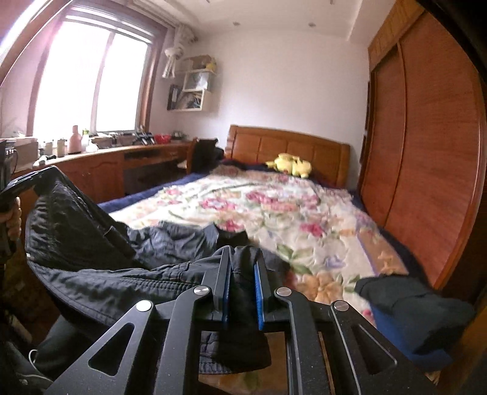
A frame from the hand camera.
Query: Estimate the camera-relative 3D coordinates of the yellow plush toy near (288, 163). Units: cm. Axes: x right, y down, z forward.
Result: (49.9, -45.7, 193.1)
